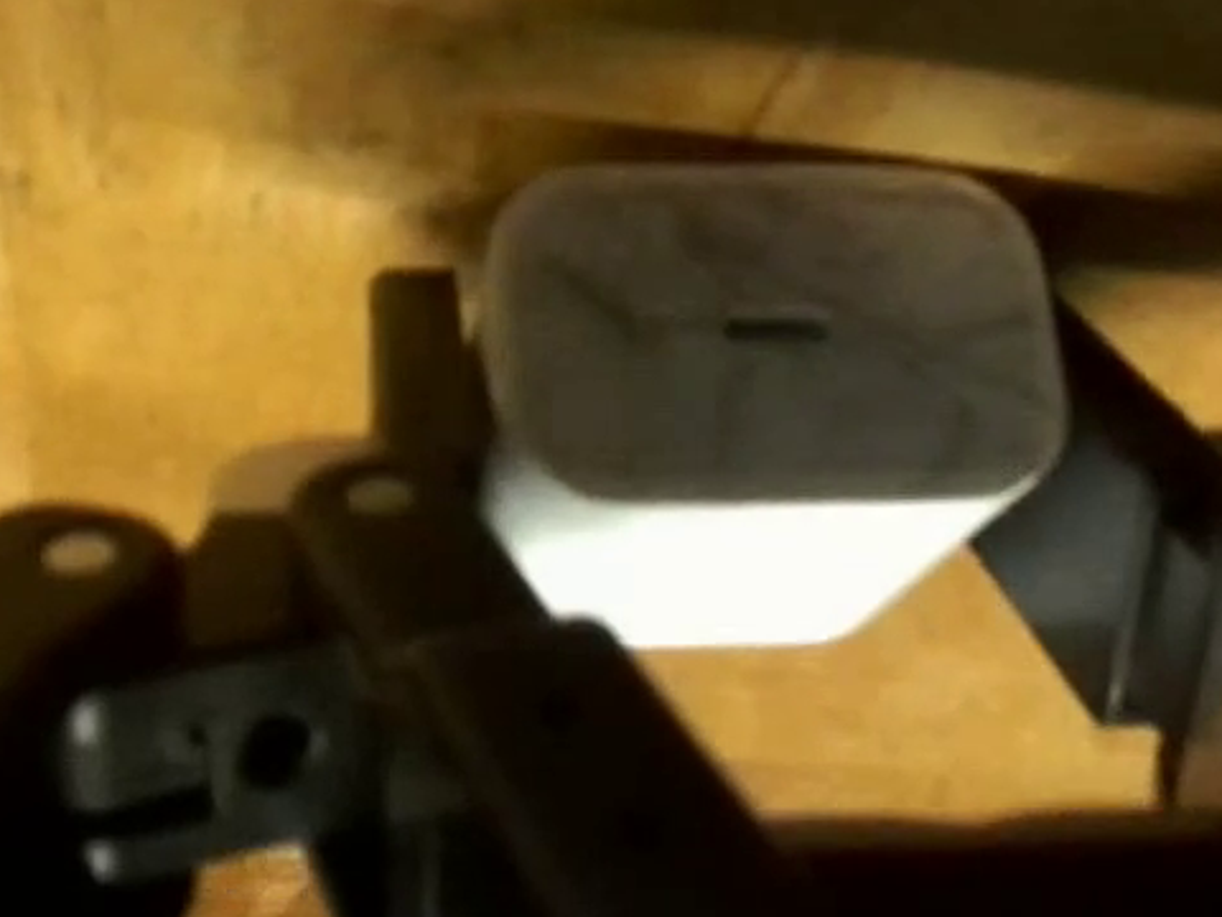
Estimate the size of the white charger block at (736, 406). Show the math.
True span ~ 4.3 cm
Edges: (495, 406), (1065, 406)
Apparent span = 1065 - 495 = 570 px
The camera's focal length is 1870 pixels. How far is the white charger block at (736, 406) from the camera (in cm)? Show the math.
Distance from the camera = focal length * true span / apparent span = 1870 * 4.3 / 570 = 14.1 cm
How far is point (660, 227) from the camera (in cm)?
14.3
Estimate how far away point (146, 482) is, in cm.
24.1
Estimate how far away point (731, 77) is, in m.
0.143
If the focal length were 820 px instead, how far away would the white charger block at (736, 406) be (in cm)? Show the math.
Distance from the camera = focal length * true span / apparent span = 820 * 4.3 / 570 = 6.2 cm
